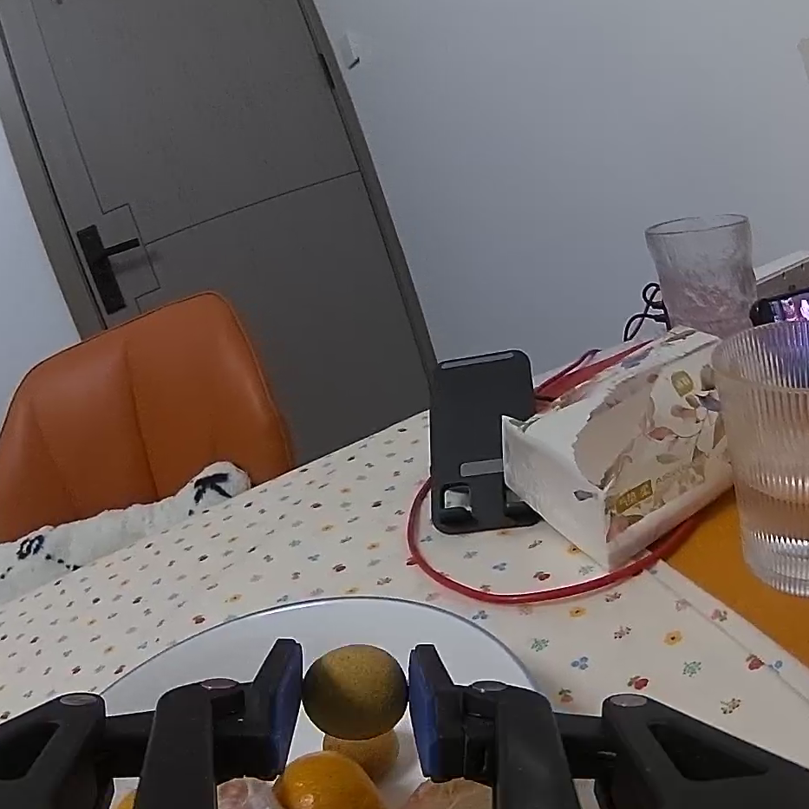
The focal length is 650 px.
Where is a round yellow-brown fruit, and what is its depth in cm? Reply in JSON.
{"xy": [352, 686], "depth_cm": 12.6}
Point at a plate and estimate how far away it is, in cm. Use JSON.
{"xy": [232, 650], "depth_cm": 27.6}
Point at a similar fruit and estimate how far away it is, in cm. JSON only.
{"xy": [329, 795], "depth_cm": 17.8}
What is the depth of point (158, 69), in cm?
134.9
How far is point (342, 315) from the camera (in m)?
1.722
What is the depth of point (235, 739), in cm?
9.3
